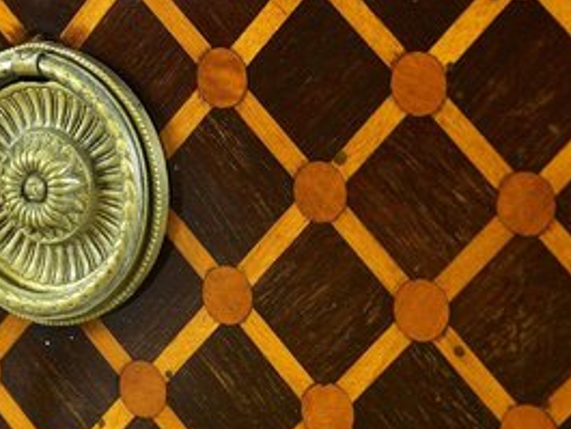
<question>What's the distance to pixel (169,85) from the camera position?
(a) 23.3 cm
(b) 46.4 cm</question>
<answer>b</answer>
<question>Range to the ornate brass rosette seen at (50,184)?
(a) 46.9 cm
(b) 32.7 cm</question>
<answer>a</answer>
<question>Determine whether pixel (210,195) is positioned at a distance of less than 30 cm from the camera.
(a) No
(b) Yes</question>
<answer>a</answer>
<question>Please determine how far apart pixel (210,195) and the ornate brass rosette seen at (50,184) are.
(a) 1.0 cm
(b) 3.5 cm
(c) 6.4 cm
(d) 1.9 cm</question>
<answer>b</answer>
<question>Depth reading at pixel (3,136)?
(a) 73.5 cm
(b) 113.2 cm
(c) 174.4 cm
(d) 47.7 cm</question>
<answer>d</answer>
<question>What depth does the camera see pixel (425,16) at?
(a) 44.1 cm
(b) 78.1 cm</question>
<answer>a</answer>
